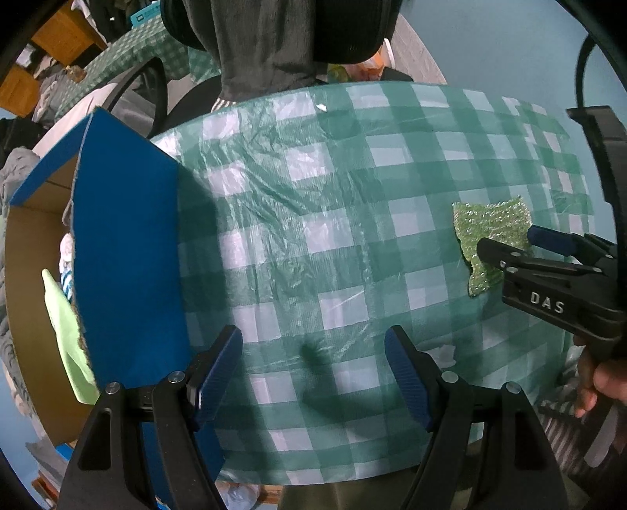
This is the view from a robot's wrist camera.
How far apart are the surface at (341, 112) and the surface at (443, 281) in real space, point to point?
16.8 centimetres.
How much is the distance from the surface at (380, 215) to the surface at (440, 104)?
14.3 centimetres.
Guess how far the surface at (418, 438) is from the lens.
17.3 centimetres.
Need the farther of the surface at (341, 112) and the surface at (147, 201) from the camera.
The surface at (341, 112).
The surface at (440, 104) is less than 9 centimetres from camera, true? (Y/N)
N.
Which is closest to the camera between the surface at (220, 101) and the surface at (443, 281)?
The surface at (443, 281).
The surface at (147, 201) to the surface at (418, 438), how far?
30.9 centimetres.
